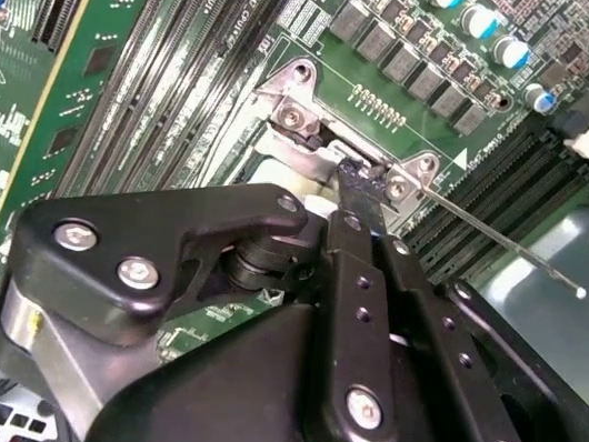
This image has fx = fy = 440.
Depth-wise, of the spot at (10, 56) and the spot at (30, 274), the nearer is the spot at (30, 274).
The distance between the lens and the spot at (496, 247) is 17.8 centimeters.
Between the spot at (533, 177) and the spot at (103, 383), the one closer to the camera is the spot at (103, 383).
Comparing the spot at (85, 50) with the spot at (545, 118), the nearer to the camera is the spot at (85, 50).
